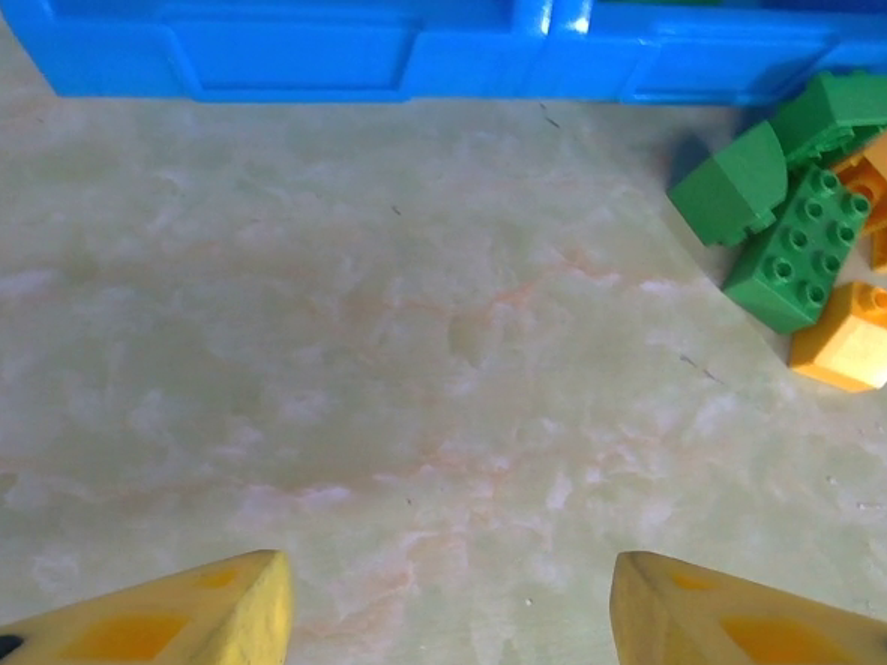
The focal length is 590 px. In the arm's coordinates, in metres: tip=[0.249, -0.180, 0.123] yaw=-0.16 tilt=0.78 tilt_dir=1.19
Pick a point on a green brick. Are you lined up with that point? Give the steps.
Green brick: pixel (839, 113)
Going straight down, the gripper lands at: (383, 526)
Error right in the picture ≈ 0.155 m
Error up in the picture ≈ 0.148 m
Picture right, in the arm's axes = (cos(yaw), sin(yaw)) = (cos(-0.16), sin(-0.16)) = (0.987, -0.159)
Picture up, in the arm's axes = (-sin(yaw), cos(yaw)) = (0.159, 0.987)
Move = error right × picture right + error up × picture up = 0.155 × (0.987, -0.159) + 0.148 × (0.159, 0.987) = (0.177, 0.121) m
Goal = tip + move = (0.249, -0.180) + (0.177, 0.121) = (0.426, -0.059) m
Length of the move = √(0.177² + 0.121²) = 0.214 m
Lined up (within 0.02 m)? 0.214 ≥ 0.02, so no
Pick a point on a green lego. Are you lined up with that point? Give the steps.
Green lego: pixel (782, 276)
Going straight down, the gripper lands at: (383, 526)
Error right in the picture ≈ 0.149 m
Error up in the picture ≈ 0.095 m
Picture right, in the arm's axes = (cos(yaw), sin(yaw)) = (cos(-0.16), sin(-0.16)) = (0.987, -0.159)
Picture up, in the arm's axes = (-sin(yaw), cos(yaw)) = (0.159, 0.987)
Move = error right × picture right + error up × picture up = 0.149 × (0.987, -0.159) + 0.095 × (0.159, 0.987) = (0.162, 0.070) m
Goal = tip + move = (0.249, -0.180) + (0.162, 0.070) = (0.411, -0.110) m
Length of the move = √(0.162² + 0.070²) = 0.176 m
Lined up (within 0.02 m)? 0.176 ≥ 0.02, so no
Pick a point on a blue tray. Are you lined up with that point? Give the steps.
Blue tray: pixel (225, 51)
Going straight down, the gripper lands at: (383, 526)
Error right in the picture ≈ -0.058 m
Error up in the picture ≈ 0.138 m
Picture right, in the arm's axes = (cos(yaw), sin(yaw)) = (cos(-0.16), sin(-0.16)) = (0.987, -0.159)
Picture up, in the arm's axes = (-sin(yaw), cos(yaw)) = (0.159, 0.987)
Move = error right × picture right + error up × picture up = -0.058 × (0.987, -0.159) + 0.138 × (0.159, 0.987) = (-0.035, 0.145) m
Goal = tip + move = (0.249, -0.180) + (-0.035, 0.145) = (0.214, -0.035) m
Length of the move = √((-0.035)² + 0.145²) = 0.149 m
Lined up (within 0.02 m)? 0.149 ≥ 0.02, so no
